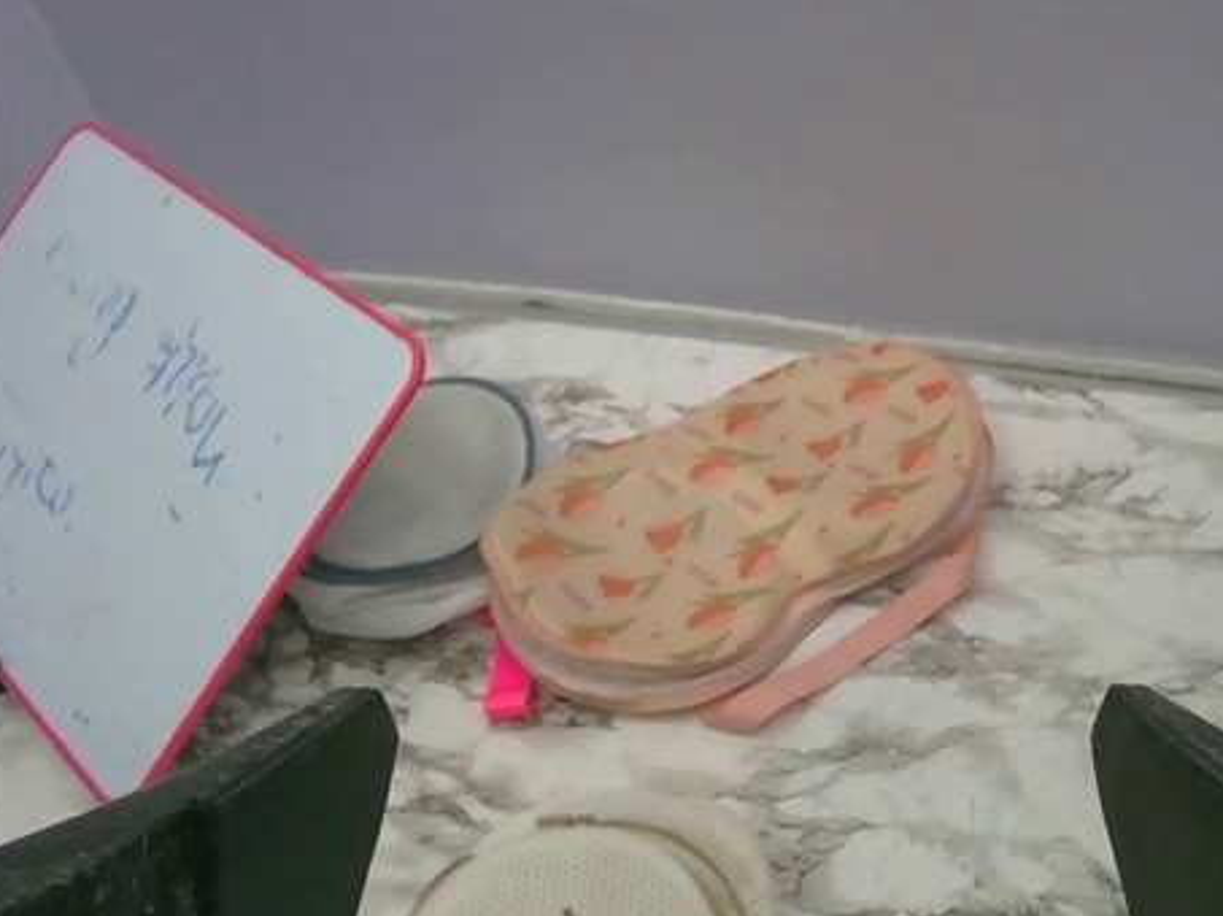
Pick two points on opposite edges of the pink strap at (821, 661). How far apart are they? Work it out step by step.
Real span ≈ 17.6 cm
Opposite edges: (719, 729), (976, 558)
Span in the image = √((976 − 719)² + (729 − 558)²) = 309 px
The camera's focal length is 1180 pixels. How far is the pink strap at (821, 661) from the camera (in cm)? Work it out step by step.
Depth = focal length × real span / span in the image = 1180 × 17.6 / 309 = 67.2 cm
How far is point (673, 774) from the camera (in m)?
0.617
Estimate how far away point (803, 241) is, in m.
0.813
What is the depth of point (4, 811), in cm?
64.7
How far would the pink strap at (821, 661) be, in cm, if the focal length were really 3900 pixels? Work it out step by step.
Depth = focal length × real span / span in the image = 3900 × 17.6 / 309 = 222.1 cm
